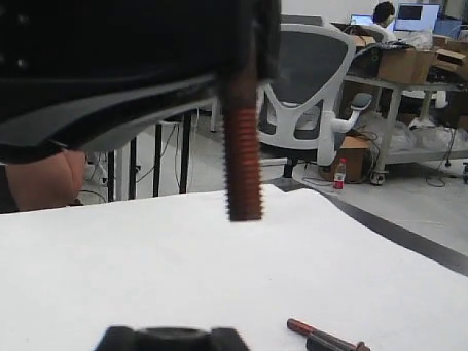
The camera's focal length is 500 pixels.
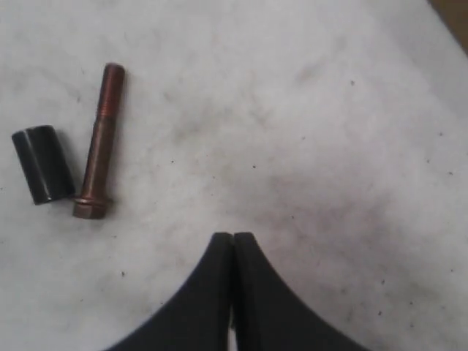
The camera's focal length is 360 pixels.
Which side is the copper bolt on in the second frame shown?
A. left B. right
A
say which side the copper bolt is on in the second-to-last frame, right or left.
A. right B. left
A
